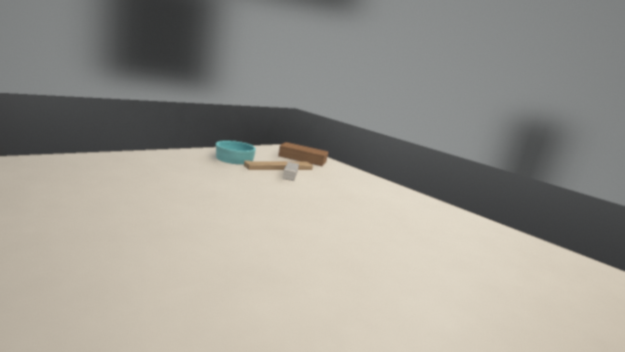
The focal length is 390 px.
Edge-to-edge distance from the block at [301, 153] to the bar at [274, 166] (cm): 2.4
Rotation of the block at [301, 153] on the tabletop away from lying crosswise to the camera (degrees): 14
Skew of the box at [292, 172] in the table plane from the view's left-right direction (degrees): 86
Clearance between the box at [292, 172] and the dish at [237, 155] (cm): 6.3
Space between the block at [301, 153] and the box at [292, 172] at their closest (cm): 8.1
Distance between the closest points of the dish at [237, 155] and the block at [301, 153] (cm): 6.7
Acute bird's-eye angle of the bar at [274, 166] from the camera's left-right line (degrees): 32
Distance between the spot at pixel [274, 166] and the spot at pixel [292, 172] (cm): 5.5
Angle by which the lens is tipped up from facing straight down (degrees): 74
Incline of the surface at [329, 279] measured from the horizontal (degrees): 0
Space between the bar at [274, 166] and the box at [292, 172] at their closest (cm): 0.5
